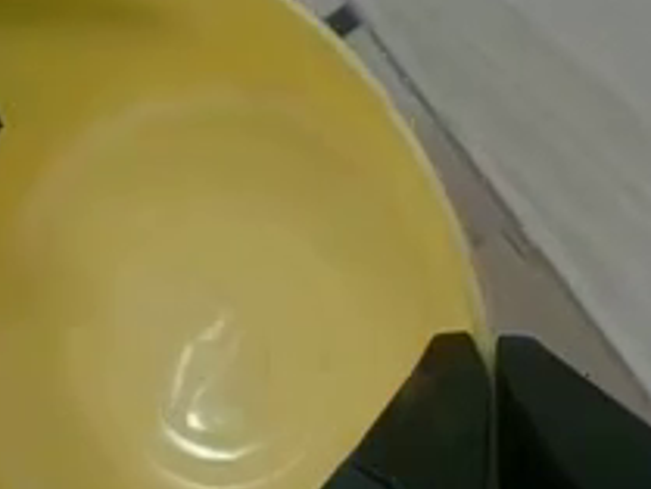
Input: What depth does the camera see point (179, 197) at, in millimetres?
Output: Roughly 165mm from the viewpoint.
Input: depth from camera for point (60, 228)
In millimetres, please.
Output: 171mm from the camera.
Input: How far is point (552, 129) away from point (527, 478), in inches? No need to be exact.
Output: About 6in, straight-line.
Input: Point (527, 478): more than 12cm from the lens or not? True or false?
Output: False.
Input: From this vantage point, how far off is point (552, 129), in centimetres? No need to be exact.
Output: Estimated at 23cm.
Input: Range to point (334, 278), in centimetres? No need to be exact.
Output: Point (334, 278) sits about 16cm away.
